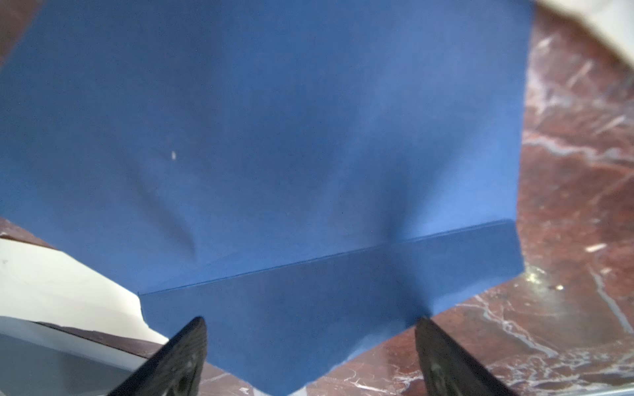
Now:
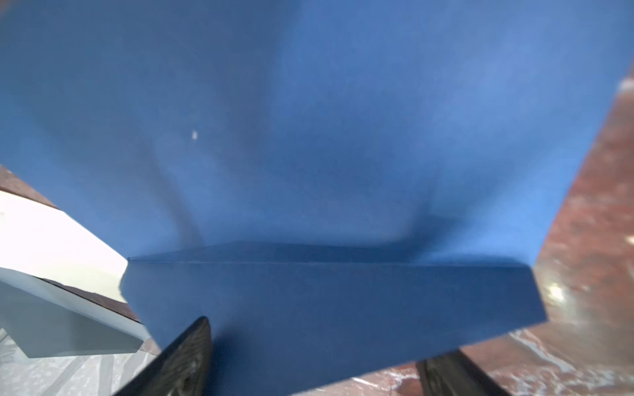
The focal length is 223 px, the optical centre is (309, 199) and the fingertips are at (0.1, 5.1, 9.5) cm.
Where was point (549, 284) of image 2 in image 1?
[532, 285]
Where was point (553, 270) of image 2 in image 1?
[534, 275]
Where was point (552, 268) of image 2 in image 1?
[533, 273]
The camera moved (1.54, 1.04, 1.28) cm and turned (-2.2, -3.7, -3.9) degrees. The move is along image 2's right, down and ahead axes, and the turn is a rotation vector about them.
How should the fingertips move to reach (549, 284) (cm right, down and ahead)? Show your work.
Same point in image 1: (532, 285)
Lens distortion: small, but non-square pixels can throw off triangulation
Depth ≈ 8.3 cm
Right of the camera ≈ 8.9 cm
Down from the camera ≈ 3.0 cm
Offset = (right, down, depth) - fingertips = (8.9, 3.0, 8.3) - (0.1, 5.1, 9.5) = (8.8, -2.1, -1.2) cm
If I closed now, would that point be between the fingertips? no
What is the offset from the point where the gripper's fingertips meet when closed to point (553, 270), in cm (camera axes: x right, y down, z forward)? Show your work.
Same point in image 1: (534, 275)
Lens distortion: small, but non-square pixels can throw off triangulation
Depth ≈ 7.8 cm
Right of the camera ≈ 8.6 cm
Down from the camera ≈ 2.3 cm
Offset = (right, down, depth) - fingertips = (8.6, 2.3, 7.8) - (0.1, 5.1, 9.5) = (8.5, -2.8, -1.7) cm
If I closed now, would that point be between the fingertips? no
